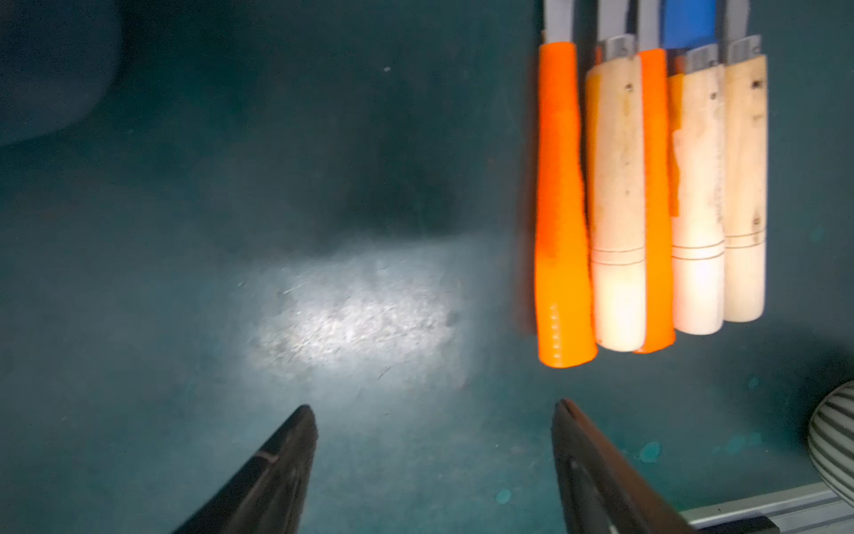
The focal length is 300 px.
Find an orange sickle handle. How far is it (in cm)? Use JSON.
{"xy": [561, 268], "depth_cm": 14.9}
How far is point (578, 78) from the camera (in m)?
0.145
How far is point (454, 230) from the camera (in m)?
0.156
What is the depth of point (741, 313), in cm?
16.8
